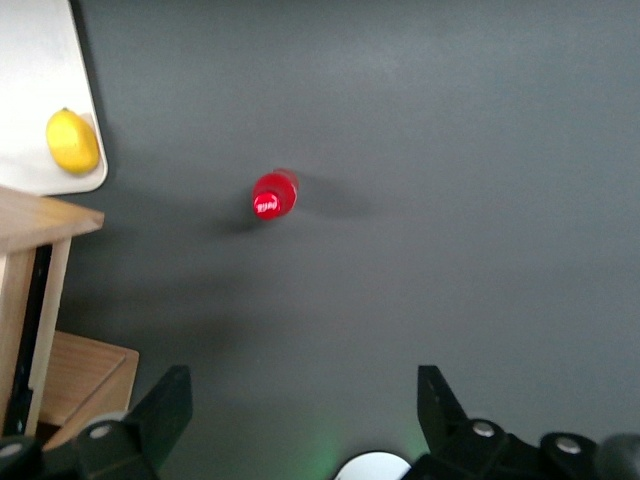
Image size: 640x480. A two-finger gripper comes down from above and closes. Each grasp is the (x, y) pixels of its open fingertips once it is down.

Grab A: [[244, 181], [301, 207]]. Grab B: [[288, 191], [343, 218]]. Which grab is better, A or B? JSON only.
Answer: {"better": "A", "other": "finger_hits_object"}

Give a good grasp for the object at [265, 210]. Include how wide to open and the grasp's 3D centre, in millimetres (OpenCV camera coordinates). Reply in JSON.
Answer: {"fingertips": [[256, 172], [293, 225]], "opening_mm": 68, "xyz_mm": [-53, -44, 415]}

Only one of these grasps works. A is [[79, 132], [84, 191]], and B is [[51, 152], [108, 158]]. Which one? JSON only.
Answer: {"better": "B", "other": "finger_hits_object"}

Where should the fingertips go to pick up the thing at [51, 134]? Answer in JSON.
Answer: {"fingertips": [[76, 106], [84, 174]]}

